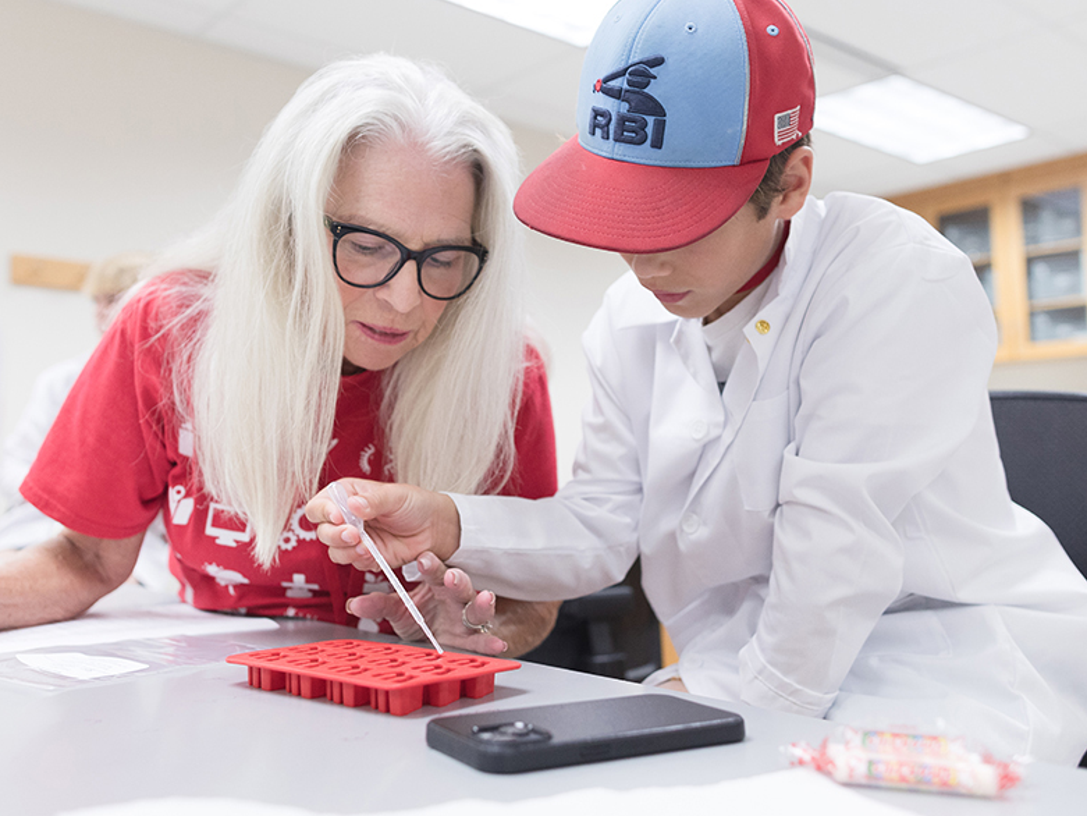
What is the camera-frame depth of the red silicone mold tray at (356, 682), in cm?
67.4
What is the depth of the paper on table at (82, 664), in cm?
76.8
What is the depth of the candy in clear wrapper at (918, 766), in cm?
47.5
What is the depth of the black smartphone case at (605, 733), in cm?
53.4
